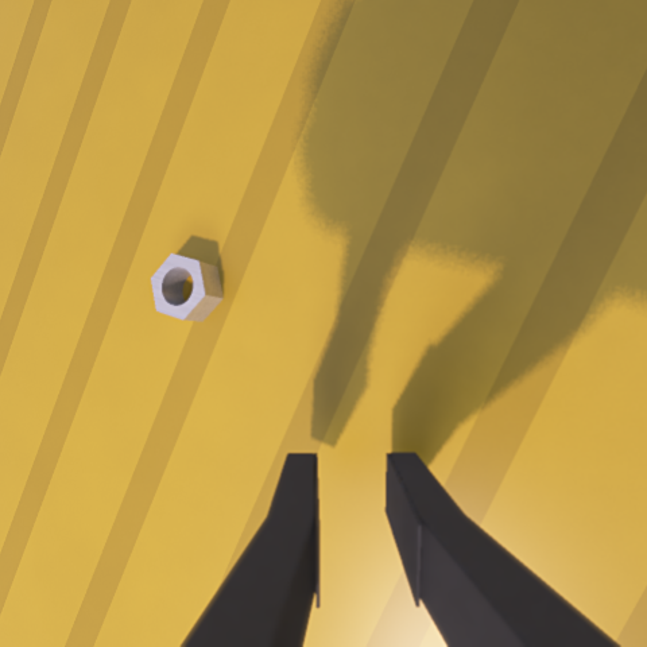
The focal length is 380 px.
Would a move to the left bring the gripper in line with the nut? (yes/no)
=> yes
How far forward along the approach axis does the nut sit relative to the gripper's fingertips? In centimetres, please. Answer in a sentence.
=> That'd be 3.8 centimetres.
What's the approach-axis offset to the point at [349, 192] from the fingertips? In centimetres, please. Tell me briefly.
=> 2.5 centimetres more.
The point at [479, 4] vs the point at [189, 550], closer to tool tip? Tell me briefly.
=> Nearer: the point at [189, 550]
